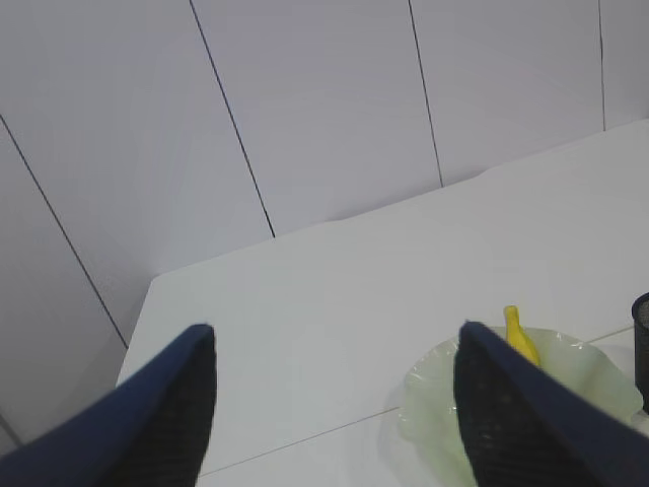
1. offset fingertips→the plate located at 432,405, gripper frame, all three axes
You'd move 10.7 centimetres right, 28.6 centimetres down and 31.8 centimetres forward.
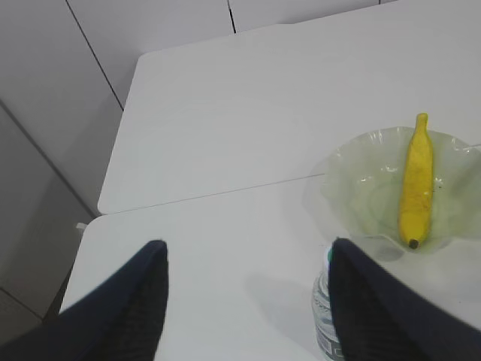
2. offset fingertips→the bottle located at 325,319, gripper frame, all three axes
You'd move 7.0 centimetres right, 16.8 centimetres down and 15.7 centimetres forward.
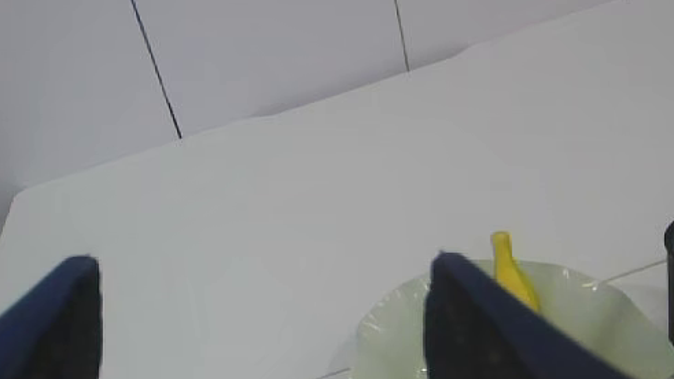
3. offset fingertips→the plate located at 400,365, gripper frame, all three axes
You'd move 11.2 centimetres right, 28.8 centimetres down and 32.0 centimetres forward.
